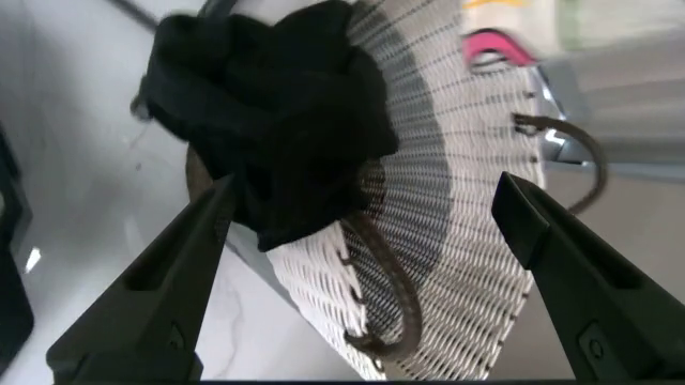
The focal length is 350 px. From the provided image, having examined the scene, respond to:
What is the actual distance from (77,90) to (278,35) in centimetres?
46.2

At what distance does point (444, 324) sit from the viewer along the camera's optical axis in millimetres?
471

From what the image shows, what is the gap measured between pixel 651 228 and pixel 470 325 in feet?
2.353

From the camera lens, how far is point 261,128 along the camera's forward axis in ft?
0.575

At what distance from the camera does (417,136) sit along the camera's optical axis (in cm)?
54.4

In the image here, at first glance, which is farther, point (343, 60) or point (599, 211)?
point (599, 211)

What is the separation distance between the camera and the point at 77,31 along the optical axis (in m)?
0.501

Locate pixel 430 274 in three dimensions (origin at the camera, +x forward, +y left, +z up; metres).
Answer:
(0.530, -0.138, -0.125)

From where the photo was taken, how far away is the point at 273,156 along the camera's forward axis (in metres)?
0.182

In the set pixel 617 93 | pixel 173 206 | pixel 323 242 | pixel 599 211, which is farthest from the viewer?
pixel 617 93

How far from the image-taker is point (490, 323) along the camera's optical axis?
1.412ft

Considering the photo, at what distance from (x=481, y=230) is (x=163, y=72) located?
439 millimetres

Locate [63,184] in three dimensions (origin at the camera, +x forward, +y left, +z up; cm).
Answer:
(51.6, 41.4, 1.2)

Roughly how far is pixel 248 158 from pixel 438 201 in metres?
0.421

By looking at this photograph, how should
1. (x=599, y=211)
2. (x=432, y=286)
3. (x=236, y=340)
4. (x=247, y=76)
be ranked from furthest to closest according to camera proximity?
1. (x=599, y=211)
2. (x=236, y=340)
3. (x=432, y=286)
4. (x=247, y=76)

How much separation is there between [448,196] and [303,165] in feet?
1.305

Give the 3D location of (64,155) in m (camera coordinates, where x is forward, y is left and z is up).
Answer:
(0.512, 0.409, 0.055)

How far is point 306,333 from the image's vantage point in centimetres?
79.6

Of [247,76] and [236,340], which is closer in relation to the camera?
[247,76]

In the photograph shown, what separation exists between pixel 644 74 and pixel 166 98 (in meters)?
1.302

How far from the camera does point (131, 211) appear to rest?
56.9cm

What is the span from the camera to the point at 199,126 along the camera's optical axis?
0.200 m
